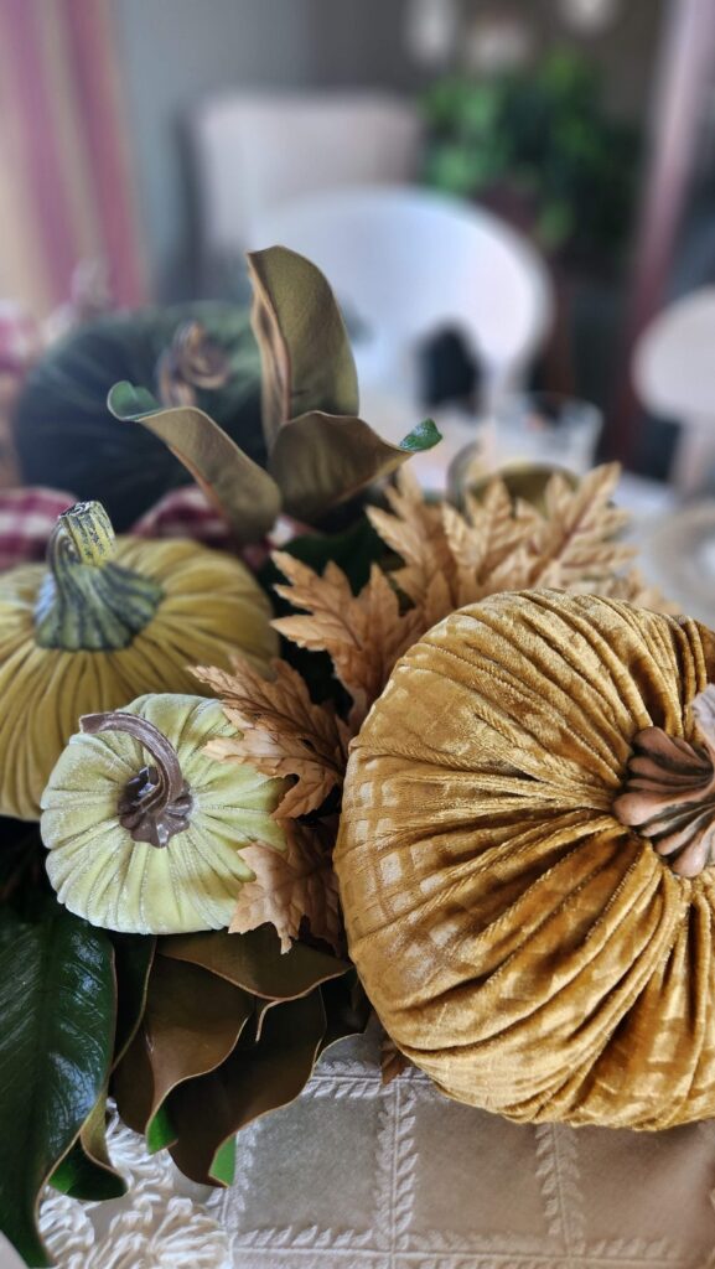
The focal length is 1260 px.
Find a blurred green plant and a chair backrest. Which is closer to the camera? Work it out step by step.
Blurred green plant: at (539, 153), depth: about 262.0 cm
Chair backrest: at (424, 270), depth: about 215.1 cm
Depths: 215.1 < 262.0
Closer: chair backrest
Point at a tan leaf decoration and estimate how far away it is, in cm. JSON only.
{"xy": [456, 570], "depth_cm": 60.5}
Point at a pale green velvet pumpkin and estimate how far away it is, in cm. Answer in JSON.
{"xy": [155, 817], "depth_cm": 50.6}
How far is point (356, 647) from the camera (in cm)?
56.9
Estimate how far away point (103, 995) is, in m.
0.533
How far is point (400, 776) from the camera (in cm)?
49.9
